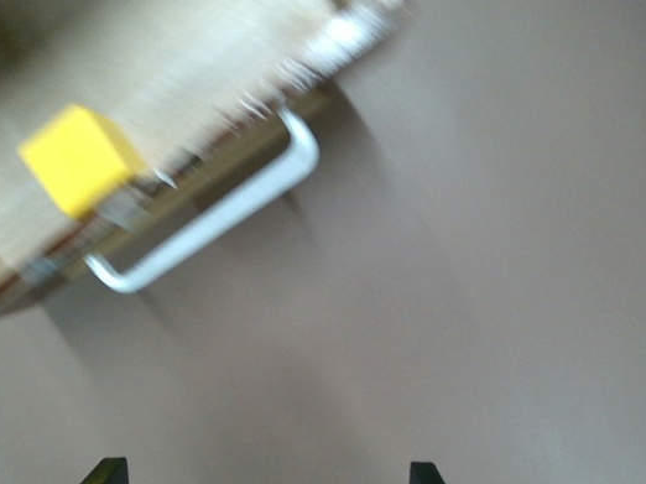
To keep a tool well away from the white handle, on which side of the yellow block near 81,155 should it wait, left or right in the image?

left

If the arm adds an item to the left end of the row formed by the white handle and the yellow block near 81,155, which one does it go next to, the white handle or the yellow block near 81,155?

the yellow block

